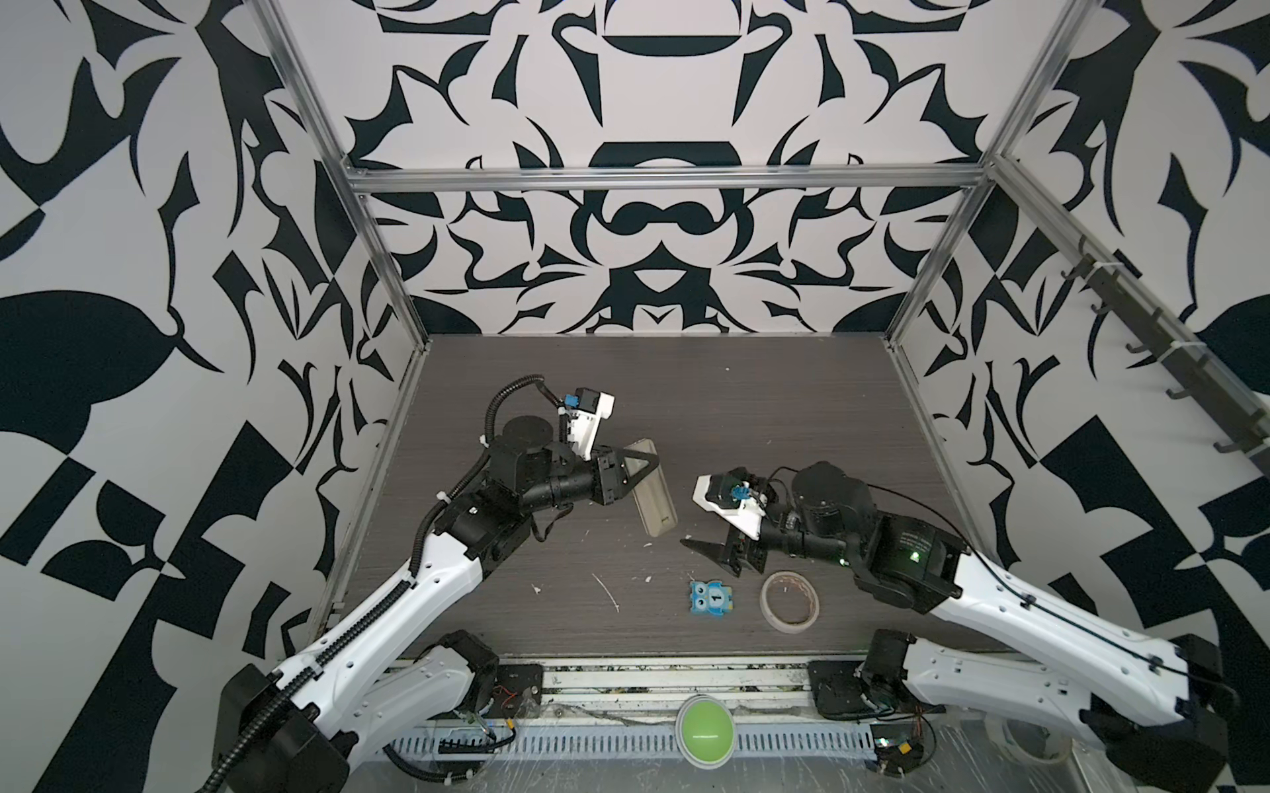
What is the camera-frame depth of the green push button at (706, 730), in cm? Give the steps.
Opposite edges: (675, 730), (737, 730)
True span: about 8.7 cm
Span in pixels = 737 - 675 = 62 px
Focal length: about 500 px
Depth = focal length * true span / span in pixels = 500 * 8.7 / 62 = 70.2 cm
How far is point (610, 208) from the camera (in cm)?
101.2
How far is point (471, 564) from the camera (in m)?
0.511
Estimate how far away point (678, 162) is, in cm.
94.9
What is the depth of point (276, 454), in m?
0.798
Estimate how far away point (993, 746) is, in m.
0.709
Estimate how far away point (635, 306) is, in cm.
120.6
